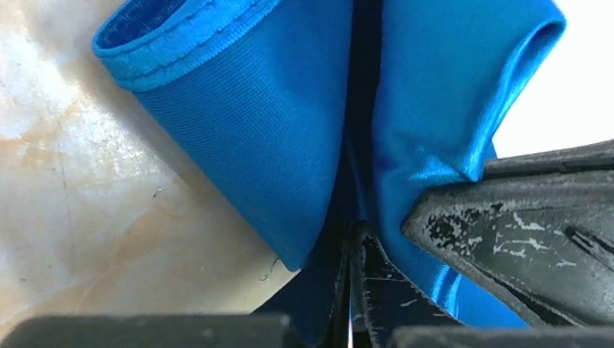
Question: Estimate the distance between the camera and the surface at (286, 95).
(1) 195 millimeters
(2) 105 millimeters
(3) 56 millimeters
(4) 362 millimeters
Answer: (2)

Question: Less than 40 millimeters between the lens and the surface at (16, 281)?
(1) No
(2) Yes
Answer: (1)

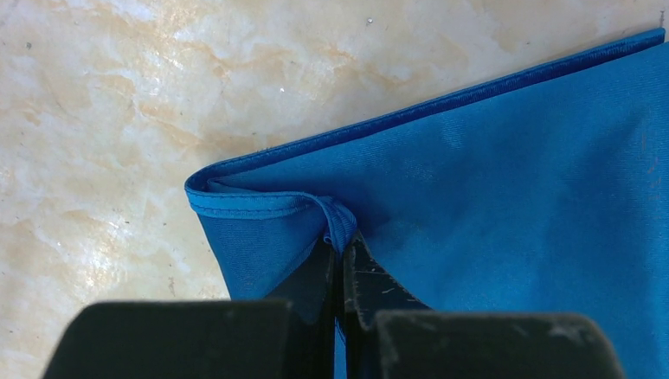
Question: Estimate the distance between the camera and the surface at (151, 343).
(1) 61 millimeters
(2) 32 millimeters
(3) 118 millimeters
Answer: (2)

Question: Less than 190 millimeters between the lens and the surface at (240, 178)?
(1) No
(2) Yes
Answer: (2)

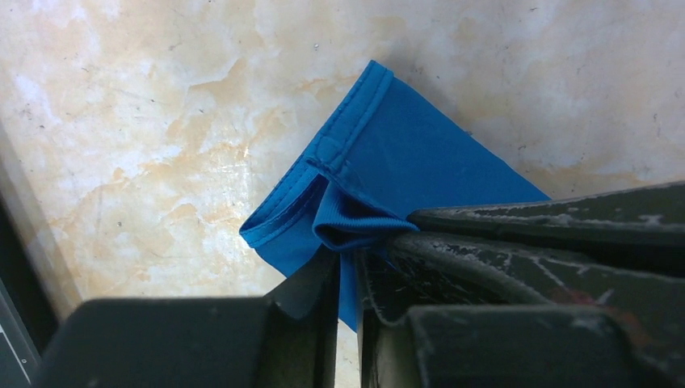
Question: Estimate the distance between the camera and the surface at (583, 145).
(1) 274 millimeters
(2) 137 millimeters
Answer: (2)

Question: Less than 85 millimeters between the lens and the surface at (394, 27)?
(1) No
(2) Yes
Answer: (1)

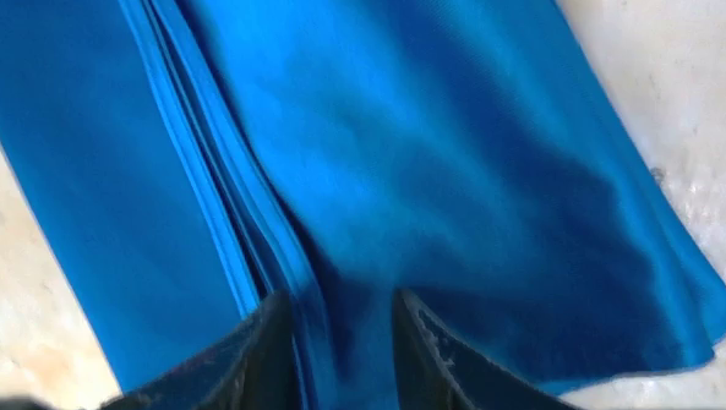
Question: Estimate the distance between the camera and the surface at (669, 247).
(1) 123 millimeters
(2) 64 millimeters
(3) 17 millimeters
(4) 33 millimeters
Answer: (1)

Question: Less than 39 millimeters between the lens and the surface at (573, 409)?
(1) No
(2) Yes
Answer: (1)

